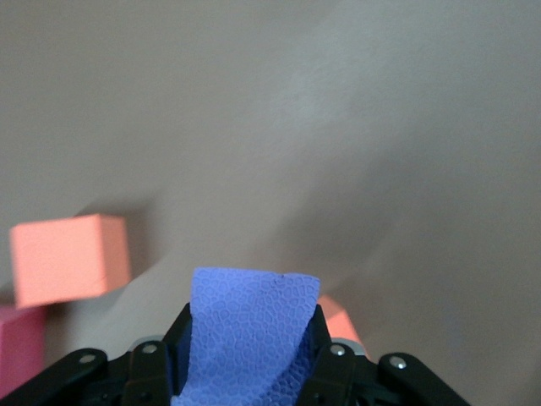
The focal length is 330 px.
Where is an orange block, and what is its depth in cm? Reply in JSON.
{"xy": [73, 258], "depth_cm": 24.0}
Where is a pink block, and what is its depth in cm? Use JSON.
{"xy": [21, 326], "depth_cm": 26.1}
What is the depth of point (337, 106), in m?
0.336
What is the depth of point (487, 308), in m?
0.338
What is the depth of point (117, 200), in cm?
30.4
